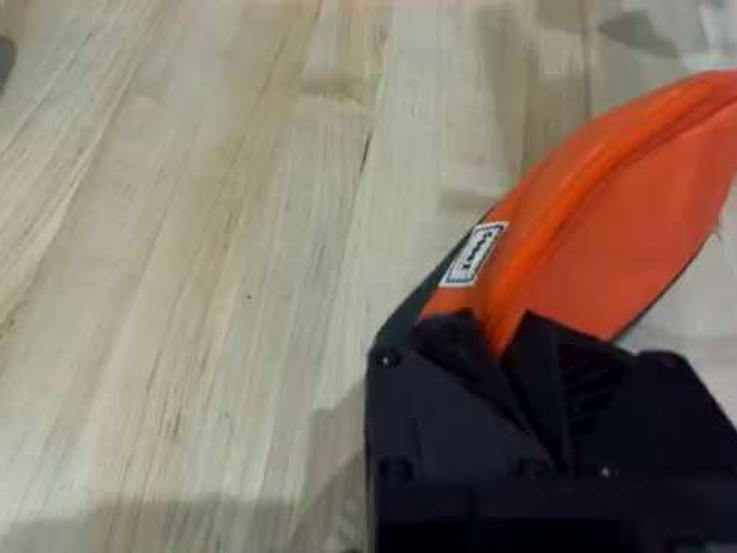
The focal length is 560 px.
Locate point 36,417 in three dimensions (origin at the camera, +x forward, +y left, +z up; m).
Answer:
(0.227, 0.137, -0.058)

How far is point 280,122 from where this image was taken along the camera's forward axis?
31.6cm

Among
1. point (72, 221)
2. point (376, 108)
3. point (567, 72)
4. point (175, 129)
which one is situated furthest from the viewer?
point (567, 72)

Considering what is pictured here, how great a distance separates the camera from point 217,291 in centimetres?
26.4

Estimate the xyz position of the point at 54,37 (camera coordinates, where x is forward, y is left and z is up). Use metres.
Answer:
(0.319, 0.180, 0.137)

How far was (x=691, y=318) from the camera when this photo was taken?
299 mm

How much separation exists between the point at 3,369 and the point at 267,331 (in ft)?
0.36

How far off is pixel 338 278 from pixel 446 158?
10.1 cm

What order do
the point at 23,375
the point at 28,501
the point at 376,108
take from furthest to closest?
the point at 376,108
the point at 23,375
the point at 28,501

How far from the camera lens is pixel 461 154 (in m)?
0.33

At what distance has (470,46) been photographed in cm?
36.8

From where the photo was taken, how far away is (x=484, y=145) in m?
0.33

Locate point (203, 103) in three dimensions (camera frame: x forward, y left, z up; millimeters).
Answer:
(313, 93, 97)

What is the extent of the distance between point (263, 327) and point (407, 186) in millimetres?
114

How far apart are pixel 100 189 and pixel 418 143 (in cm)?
17.3

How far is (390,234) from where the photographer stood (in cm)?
29.3

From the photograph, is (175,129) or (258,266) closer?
(258,266)

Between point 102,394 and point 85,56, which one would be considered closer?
point 102,394

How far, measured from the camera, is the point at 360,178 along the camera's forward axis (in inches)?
12.07

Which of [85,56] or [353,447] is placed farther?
[85,56]

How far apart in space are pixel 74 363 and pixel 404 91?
234 mm

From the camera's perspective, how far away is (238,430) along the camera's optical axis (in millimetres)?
237

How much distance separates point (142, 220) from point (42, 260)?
1.88 inches
